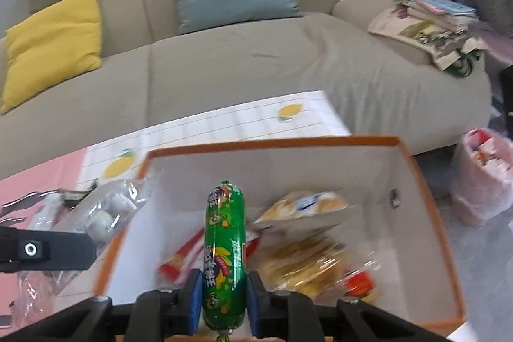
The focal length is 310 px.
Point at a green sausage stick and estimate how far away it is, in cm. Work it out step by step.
Position in the image: (224, 253)
Edge pixels: (203, 262), (245, 261)
Apparent span = sqrt((245 - 203)^2 + (262 - 261)^2) = 42 px
Physical span ≈ 1.9 cm
Distance from the camera = focal length * physical span / apparent span = 310 * 1.9 / 42 = 14.0 cm
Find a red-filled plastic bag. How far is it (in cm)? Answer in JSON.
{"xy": [488, 176], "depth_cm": 56.9}
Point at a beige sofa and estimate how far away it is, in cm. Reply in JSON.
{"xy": [230, 65], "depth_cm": 70.8}
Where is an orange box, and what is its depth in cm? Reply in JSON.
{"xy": [435, 217], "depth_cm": 22.6}
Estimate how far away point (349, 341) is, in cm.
7.0
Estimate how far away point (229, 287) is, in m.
0.129
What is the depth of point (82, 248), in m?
0.128
